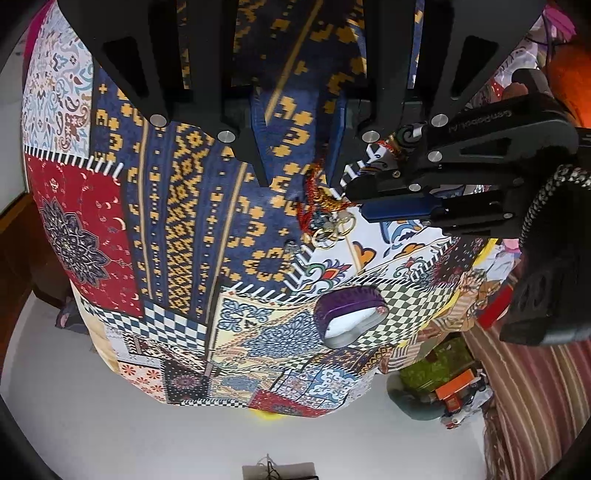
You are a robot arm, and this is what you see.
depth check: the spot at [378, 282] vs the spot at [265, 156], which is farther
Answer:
the spot at [378, 282]
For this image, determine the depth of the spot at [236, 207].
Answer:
14.3 centimetres
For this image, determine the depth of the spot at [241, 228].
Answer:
15.4 centimetres
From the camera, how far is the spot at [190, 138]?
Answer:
10.7 centimetres
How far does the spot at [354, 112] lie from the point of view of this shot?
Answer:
6.7 centimetres
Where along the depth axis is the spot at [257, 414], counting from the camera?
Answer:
104.0 centimetres
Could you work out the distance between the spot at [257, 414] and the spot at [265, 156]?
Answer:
148.0 centimetres
